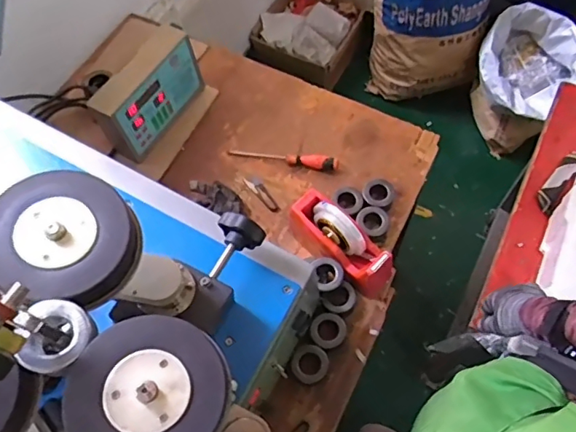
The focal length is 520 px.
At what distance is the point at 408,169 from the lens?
40.89 inches

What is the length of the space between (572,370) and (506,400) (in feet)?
0.294

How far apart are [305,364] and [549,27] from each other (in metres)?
1.374

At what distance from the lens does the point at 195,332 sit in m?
0.487

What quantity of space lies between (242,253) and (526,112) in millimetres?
1202

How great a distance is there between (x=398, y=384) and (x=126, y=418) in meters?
1.108

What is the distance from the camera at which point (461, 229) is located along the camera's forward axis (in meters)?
1.655

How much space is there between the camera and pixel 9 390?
46.1 centimetres

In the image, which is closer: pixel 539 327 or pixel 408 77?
pixel 539 327

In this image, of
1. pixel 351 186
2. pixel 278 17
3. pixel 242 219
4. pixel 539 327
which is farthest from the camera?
pixel 278 17

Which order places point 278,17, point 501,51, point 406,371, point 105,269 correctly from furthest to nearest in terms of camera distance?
1. point 278,17
2. point 501,51
3. point 406,371
4. point 105,269

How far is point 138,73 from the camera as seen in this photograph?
0.980 m

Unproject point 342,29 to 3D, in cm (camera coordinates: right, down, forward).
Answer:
(19.3, -64.9, 180.4)

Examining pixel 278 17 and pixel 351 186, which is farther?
pixel 278 17

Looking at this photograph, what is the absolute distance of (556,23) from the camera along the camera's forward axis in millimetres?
1543

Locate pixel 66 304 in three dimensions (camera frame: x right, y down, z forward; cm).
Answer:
(-19.8, 8.0, 48.8)

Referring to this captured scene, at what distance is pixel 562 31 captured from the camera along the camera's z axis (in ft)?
5.055

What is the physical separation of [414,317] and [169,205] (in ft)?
3.404

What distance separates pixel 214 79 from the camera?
1147 mm

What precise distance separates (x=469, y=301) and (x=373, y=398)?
391 mm

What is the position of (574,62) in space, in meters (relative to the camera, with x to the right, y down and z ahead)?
(0.878, -0.472, 1.521)

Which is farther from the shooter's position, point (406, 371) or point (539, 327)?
point (406, 371)

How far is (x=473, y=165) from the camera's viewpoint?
1745 mm
